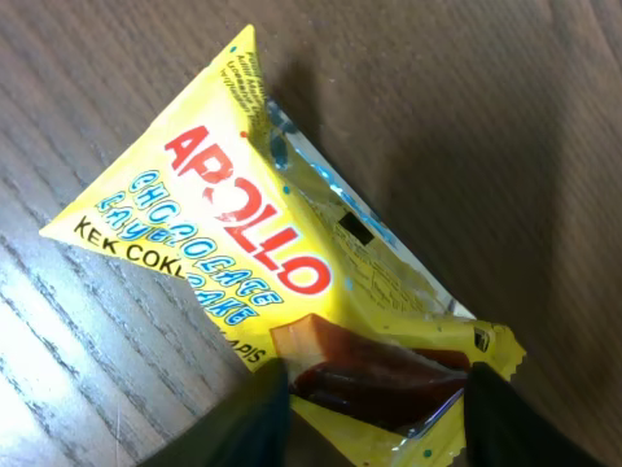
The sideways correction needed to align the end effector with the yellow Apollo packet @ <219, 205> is 26 millimetres left.
